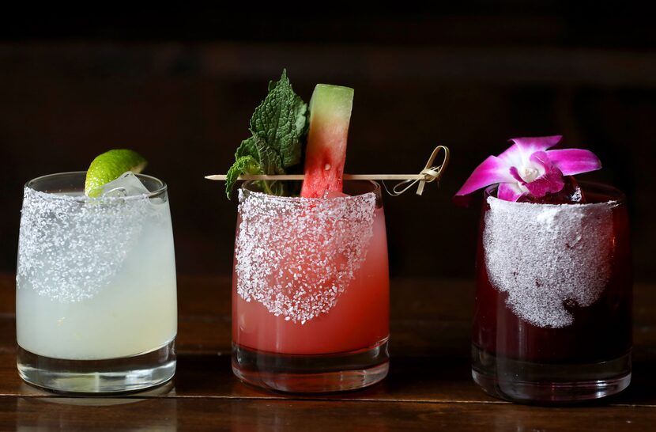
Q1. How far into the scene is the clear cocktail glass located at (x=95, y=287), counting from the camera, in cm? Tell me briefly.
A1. 72.2 cm, roughly.

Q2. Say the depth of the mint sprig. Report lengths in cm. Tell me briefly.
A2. I'd say 73.3 cm.

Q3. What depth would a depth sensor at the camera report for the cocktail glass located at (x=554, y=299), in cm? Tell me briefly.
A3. The cocktail glass located at (x=554, y=299) sits about 70.9 cm away.

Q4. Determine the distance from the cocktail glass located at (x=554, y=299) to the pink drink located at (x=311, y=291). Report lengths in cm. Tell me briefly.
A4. 11.6 cm

